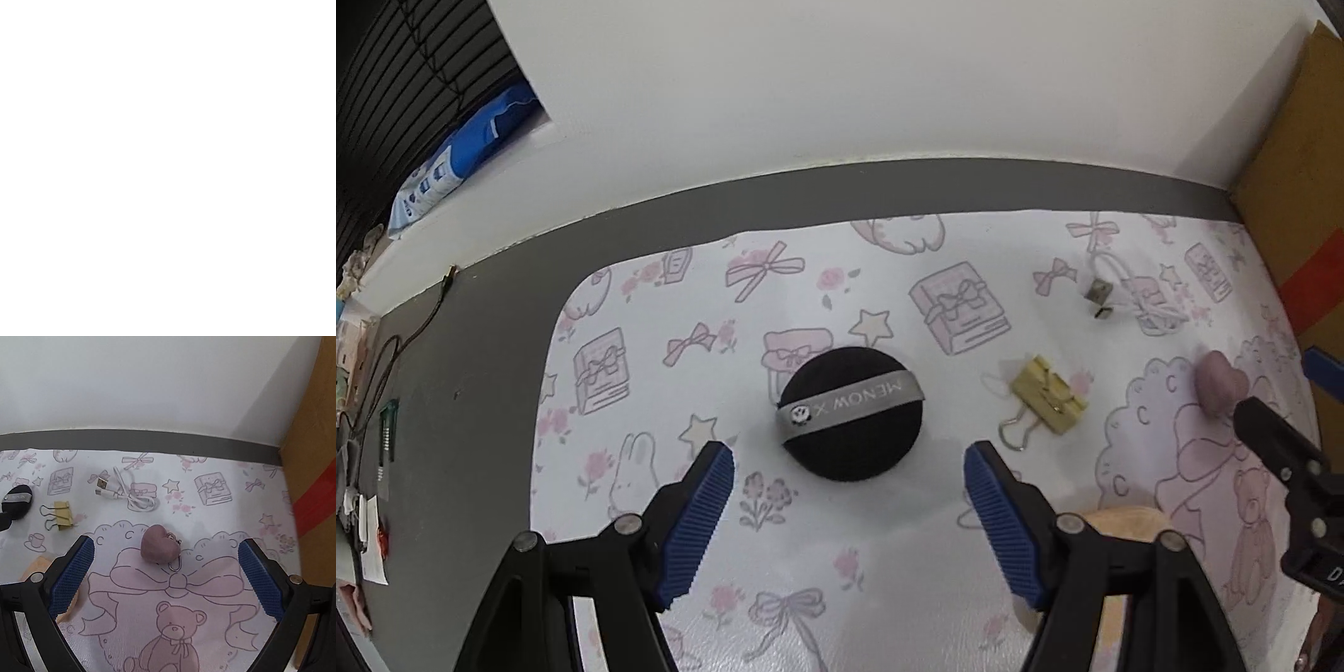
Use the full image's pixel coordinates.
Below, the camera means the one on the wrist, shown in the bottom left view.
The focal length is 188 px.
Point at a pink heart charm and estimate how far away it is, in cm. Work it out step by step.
Position in the image: (159, 548)
Edge pixels: (141, 539), (180, 553)
Size in pixels = √((180 - 141)² + (553 - 539)²) = 41 px
Real size ≈ 3.6 cm
Distance = focal length × real size / size in pixels = 188 × 3.6 / 41 = 16.5 cm
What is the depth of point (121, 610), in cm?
13.8
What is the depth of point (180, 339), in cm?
15.7
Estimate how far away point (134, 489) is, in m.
0.211
